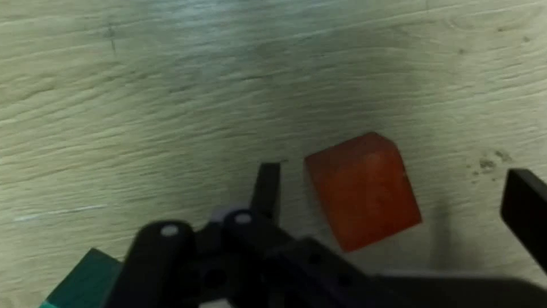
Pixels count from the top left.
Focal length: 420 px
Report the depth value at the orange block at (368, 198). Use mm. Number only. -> 181
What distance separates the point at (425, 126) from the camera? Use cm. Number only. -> 21.5
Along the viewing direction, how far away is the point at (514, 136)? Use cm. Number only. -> 21.9
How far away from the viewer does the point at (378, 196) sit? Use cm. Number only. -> 18.1
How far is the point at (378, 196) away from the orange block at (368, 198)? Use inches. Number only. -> 0.2
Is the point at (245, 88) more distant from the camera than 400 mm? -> no
